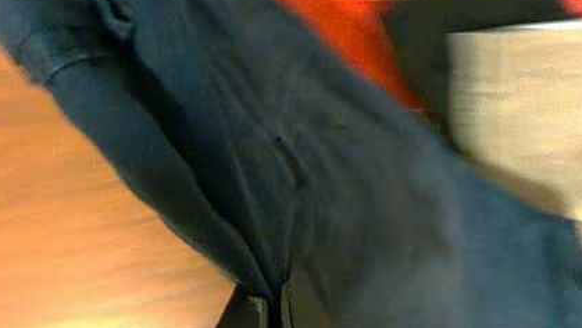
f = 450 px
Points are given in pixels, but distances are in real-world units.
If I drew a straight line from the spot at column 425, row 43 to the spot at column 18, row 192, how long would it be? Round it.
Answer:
13 inches
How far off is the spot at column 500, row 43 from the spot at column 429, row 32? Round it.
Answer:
2 inches
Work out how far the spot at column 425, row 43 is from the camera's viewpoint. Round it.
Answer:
14 inches
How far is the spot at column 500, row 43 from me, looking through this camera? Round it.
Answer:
15 inches
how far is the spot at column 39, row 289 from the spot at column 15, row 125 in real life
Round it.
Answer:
5 inches
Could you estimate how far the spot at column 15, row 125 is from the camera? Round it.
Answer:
13 inches
